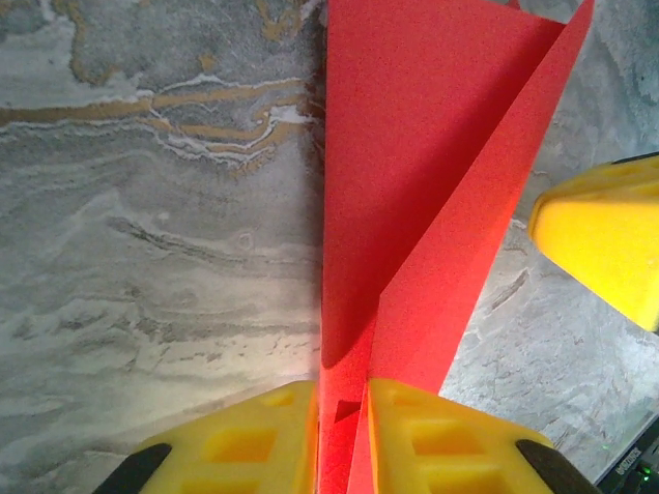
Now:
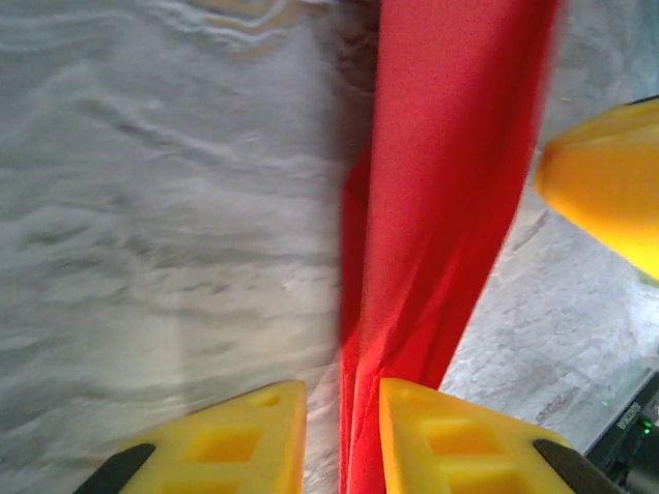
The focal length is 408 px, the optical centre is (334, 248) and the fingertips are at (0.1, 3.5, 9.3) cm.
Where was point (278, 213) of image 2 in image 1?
[265, 293]
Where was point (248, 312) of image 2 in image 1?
[237, 375]
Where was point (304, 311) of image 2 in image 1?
[287, 372]
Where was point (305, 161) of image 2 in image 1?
[290, 248]
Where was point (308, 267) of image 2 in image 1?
[291, 335]
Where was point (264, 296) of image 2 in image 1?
[252, 361]
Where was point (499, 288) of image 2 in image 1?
[478, 343]
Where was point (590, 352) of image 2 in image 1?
[579, 399]
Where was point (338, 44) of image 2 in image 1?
[319, 151]
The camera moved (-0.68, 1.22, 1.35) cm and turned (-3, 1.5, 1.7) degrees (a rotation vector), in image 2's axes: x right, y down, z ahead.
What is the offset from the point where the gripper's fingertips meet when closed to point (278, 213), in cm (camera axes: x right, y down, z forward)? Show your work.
Match in image 1: (265, 293)
Lens distortion: small
Without the rotation = (265, 293) rotated by (3, -1.5, -1.7) degrees = (255, 274)
Disparity in y = 274 - 213 = 61 px
Pixels from centre = 274 - 248 = 26 px
Depth = (focal length × move down - pixels from centre × move ahead) / disparity = (408 × 1.22 - 26 × 1.35) / 61 = (497.76 - 35.1) / 61 = 462.66 / 61 = 7.6 cm
Right of the camera = (x - centre x) × depth / focal length = (278 - 334) × 7.6 / 408 = -1.0 cm
Down from the camera = (y - centre y) × depth / focal length = (213 - 248) × 7.6 / 408 = -0.7 cm
Offset = (right, down, depth) - fingertips = (-1.0, -0.7, 7.6) - (0.1, 3.5, 9.3) = (-1.1, -4.2, -1.7) cm
Between the fingers? no
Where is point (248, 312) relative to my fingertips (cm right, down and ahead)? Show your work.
Match in image 1: (237, 375)
Lens distortion: small
Without the rotation = (237, 375) rotated by (3, -1.5, -1.7) degrees = (231, 356)
Disparity in y = 356 - 312 = 44 px
Pixels from centre = 356 - 248 = 108 px
Depth = (focal length × move down - pixels from centre × move ahead) / disparity = (408 × 1.22 - 108 × 1.35) / 44 = (497.76 - 145.8) / 44 = 351.96 / 44 = 8.0 cm
Right of the camera = (x - centre x) × depth / focal length = (248 - 334) × 8.0 / 408 = -1.7 cm
Down from the camera = (y - centre y) × depth / focal length = (312 - 248) × 8.0 / 408 = 1.3 cm
Offset = (right, down, depth) - fingertips = (-1.7, 1.3, 8.0) - (0.1, 3.5, 9.3) = (-1.8, -2.2, -1.3) cm
Between the fingers? no
